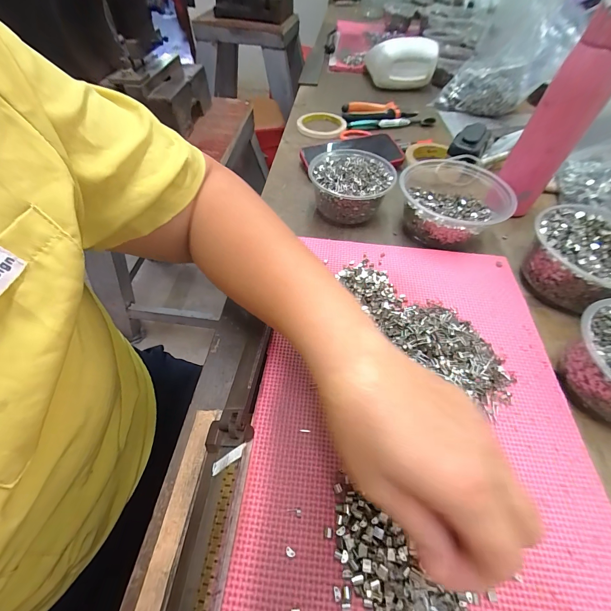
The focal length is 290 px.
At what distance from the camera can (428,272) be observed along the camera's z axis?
343 millimetres

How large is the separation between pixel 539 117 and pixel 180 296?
3.987 ft

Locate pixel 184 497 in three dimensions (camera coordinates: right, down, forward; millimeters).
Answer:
(-91, 145, 221)

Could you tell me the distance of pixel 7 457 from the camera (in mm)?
137

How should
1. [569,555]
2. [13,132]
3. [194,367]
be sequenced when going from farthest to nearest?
1. [194,367]
2. [569,555]
3. [13,132]

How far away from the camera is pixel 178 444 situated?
24.3 cm

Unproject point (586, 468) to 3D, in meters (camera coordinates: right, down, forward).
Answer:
(0.219, 0.127, 0.228)

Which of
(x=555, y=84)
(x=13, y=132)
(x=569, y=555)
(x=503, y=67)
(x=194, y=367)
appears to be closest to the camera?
(x=13, y=132)

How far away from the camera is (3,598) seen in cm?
19.0

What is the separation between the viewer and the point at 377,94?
0.721 m

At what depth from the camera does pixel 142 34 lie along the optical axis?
0.549 meters

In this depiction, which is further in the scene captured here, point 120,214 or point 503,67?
point 503,67

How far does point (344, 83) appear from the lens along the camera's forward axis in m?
0.757

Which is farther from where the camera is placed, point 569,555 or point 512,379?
point 512,379

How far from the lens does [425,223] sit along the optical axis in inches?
14.08

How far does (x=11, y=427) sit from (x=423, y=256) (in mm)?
383

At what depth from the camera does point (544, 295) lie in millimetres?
330

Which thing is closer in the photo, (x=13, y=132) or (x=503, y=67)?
(x=13, y=132)

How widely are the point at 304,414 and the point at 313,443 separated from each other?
24 millimetres

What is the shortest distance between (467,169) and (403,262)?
24.3 centimetres

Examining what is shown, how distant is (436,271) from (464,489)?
267 millimetres

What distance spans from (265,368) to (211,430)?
0.068 metres

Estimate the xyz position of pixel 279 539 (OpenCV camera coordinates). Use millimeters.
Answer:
(-18, 158, 198)
